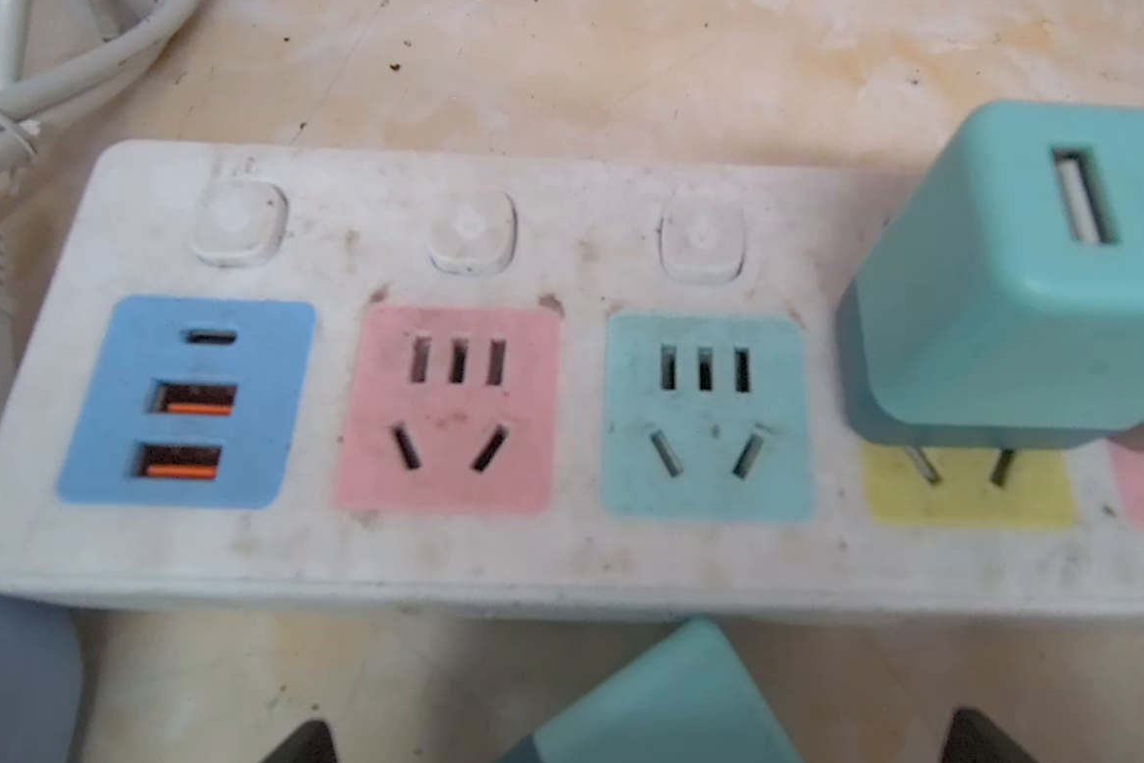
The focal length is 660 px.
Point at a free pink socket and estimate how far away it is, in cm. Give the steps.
Position in the image: (447, 444)
Opposite edges: (349, 407), (555, 412)
Apparent size = √((555 − 349)² + (412 − 407)²) = 206 px
Real size ≈ 3.4 cm
Depth = focal length × real size / apparent size = 660 × 3.4 / 206 = 10.9 cm
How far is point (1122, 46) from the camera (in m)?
0.184
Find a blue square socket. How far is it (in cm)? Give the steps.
Position in the image: (191, 404)
Opposite edges: (84, 398), (298, 407)
Apparent size = √((298 − 84)² + (407 − 398)²) = 214 px
Real size ≈ 3.4 cm
Depth = focal length × real size / apparent size = 660 × 3.4 / 214 = 10.5 cm
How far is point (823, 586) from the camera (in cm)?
10.1
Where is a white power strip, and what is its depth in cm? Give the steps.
Position in the image: (368, 215)
Opposite edges: (762, 613), (771, 168)
Apparent size = √((771 − 762)² + (613 − 168)²) = 445 px
Real size ≈ 7.6 cm
Depth = focal length × real size / apparent size = 660 × 7.6 / 445 = 11.3 cm
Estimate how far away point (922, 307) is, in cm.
8.2
